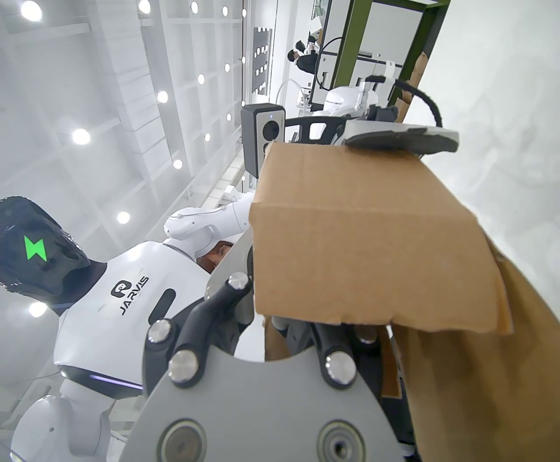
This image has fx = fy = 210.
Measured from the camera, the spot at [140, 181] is 4.3 metres away.
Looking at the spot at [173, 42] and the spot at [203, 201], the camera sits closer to the spot at [173, 42].
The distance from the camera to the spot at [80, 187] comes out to 3.3 metres.
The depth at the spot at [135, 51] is 3.4 metres.
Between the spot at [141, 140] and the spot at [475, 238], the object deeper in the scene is the spot at [141, 140].
